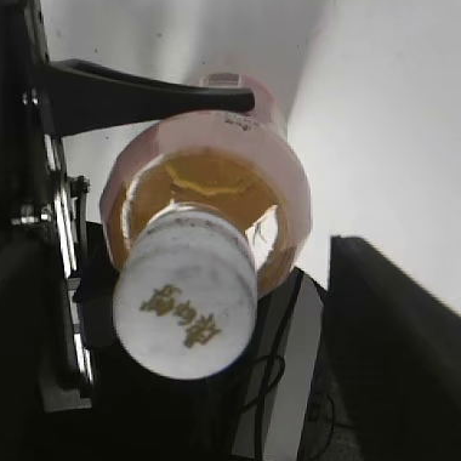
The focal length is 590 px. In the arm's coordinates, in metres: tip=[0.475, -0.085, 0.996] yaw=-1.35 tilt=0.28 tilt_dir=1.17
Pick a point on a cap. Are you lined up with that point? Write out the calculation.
Cap: pixel (186, 306)
Spot straight below the gripper: (186, 282)
Error right in the image ≈ 0.000 m
Error up in the image ≈ -0.005 m
Image right, in the arm's axes = (cos(yaw), sin(yaw)) = (cos(-1.35), sin(-1.35)) = (0.219, -0.976)
Image up, in the arm's axes = (-sin(yaw), cos(yaw)) = (0.976, 0.219)
Move = error right × image right + error up × image up = 0.000 × (0.219, -0.976) + (-0.005) × (0.976, 0.219) = (-0.005, -0.001) m
New position = tip + move = (0.475, -0.085) + (-0.005, -0.001) = (0.470, -0.086) m
Distance to move = √((-0.005)² + (-0.001)²) = 0.005 m
Lined up (within 0.02 m)? 0.005 < 0.02, so yes
